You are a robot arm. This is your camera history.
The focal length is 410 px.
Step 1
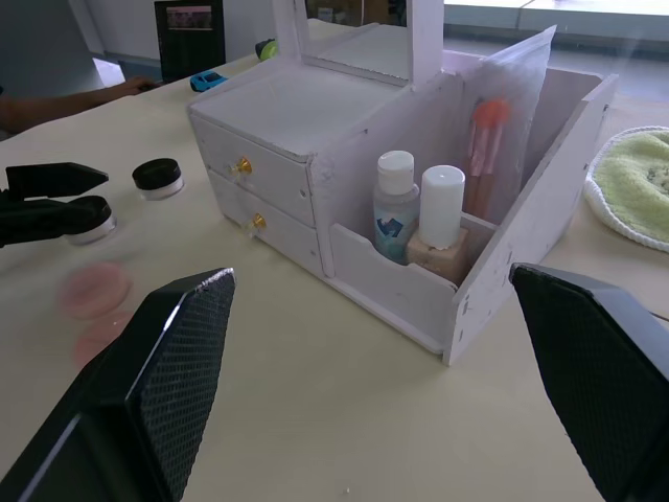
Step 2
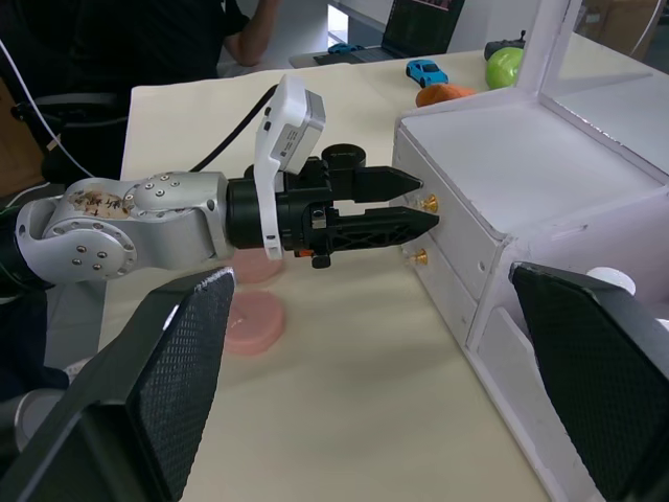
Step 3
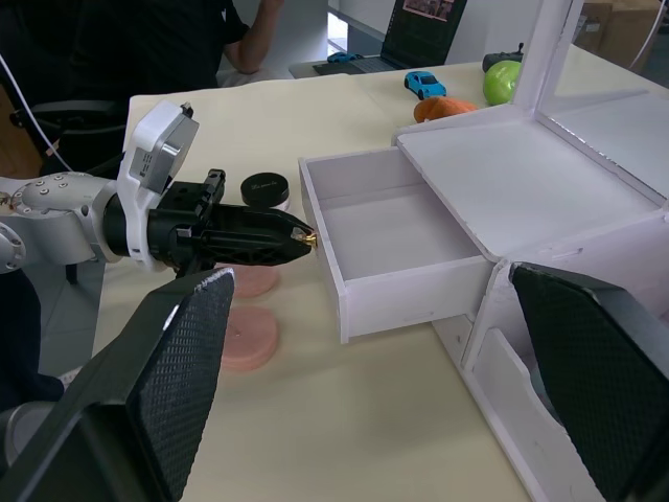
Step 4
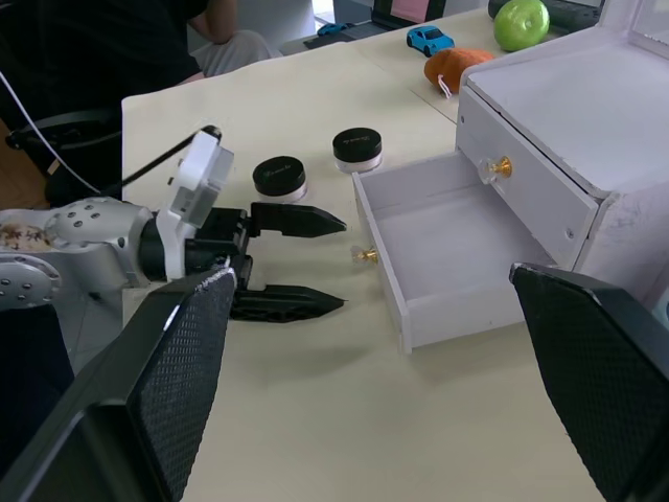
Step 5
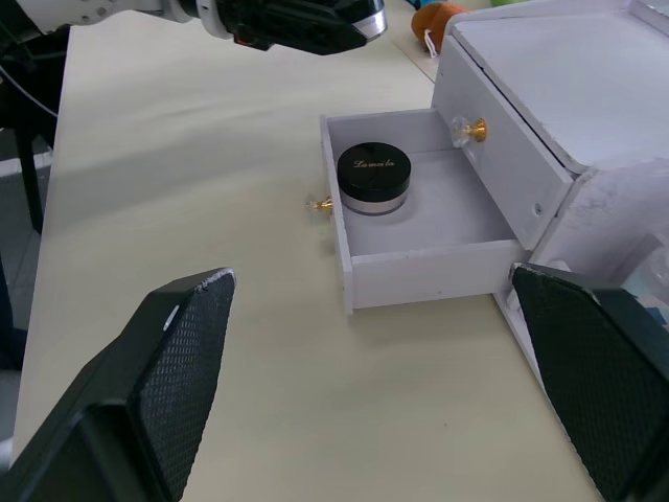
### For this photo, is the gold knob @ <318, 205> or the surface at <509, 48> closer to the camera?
surface at <509, 48>

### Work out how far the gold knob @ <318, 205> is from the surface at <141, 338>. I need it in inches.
9.4

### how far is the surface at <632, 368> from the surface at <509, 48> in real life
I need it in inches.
9.4

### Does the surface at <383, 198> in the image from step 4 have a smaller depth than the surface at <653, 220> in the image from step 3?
no

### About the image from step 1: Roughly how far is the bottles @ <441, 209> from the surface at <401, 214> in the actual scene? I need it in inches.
1.4

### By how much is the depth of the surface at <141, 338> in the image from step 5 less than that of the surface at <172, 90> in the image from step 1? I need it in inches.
27.5

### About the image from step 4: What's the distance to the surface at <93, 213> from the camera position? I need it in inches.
10.8

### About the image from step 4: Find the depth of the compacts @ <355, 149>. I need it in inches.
17.0

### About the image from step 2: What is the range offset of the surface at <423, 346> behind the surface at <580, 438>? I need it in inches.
9.3

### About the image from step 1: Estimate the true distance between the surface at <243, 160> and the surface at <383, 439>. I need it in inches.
8.8

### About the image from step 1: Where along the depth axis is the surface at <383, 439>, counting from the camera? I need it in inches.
9.3

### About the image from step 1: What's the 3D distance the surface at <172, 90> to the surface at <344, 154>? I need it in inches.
24.3

